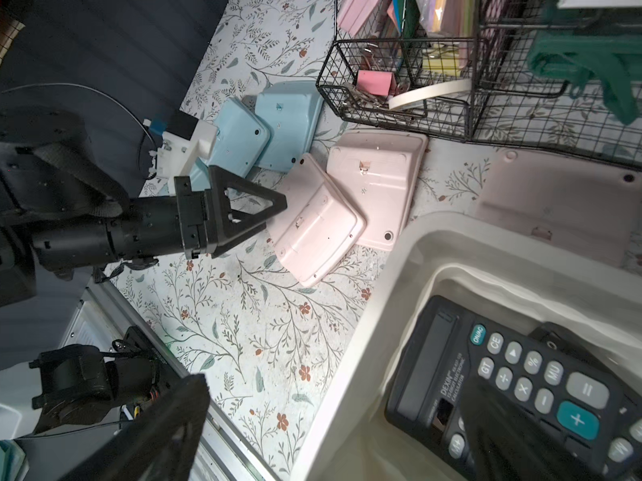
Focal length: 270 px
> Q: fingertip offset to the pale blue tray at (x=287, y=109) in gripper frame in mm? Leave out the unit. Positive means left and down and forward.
(+77, -65, +384)
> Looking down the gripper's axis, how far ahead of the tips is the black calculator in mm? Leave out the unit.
85
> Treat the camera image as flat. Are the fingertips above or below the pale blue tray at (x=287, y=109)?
below
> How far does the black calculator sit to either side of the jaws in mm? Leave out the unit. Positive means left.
-167
